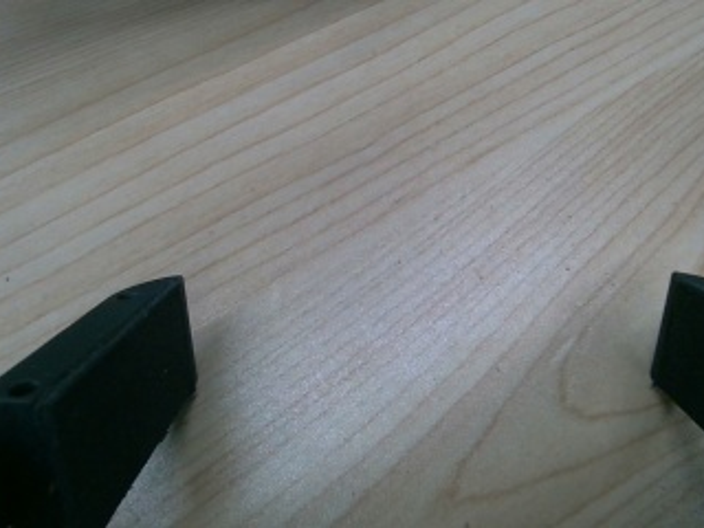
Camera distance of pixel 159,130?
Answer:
12.8 cm
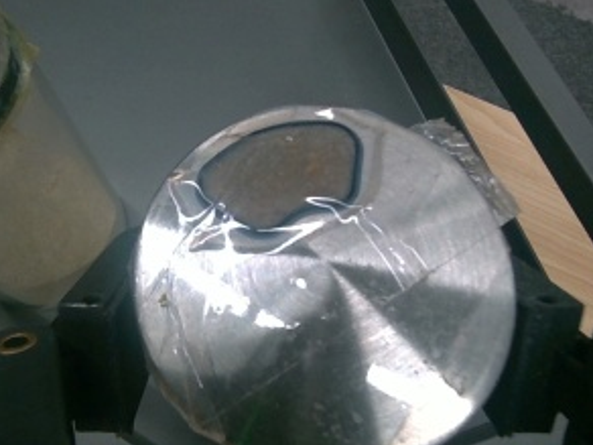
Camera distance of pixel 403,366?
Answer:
6.7 cm
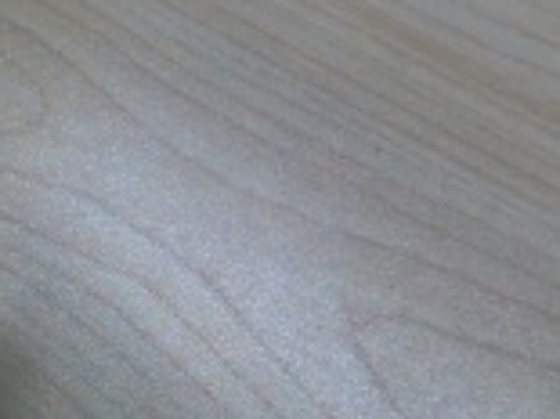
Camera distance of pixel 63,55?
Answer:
14.9 cm
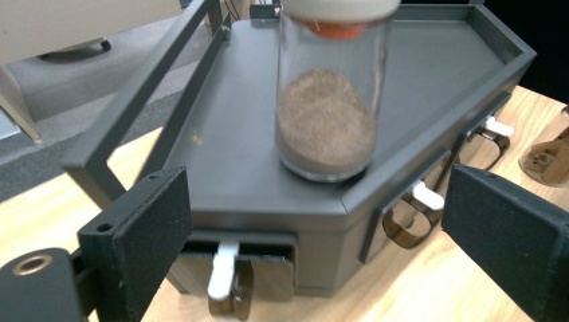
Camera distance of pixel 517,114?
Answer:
40.3 cm
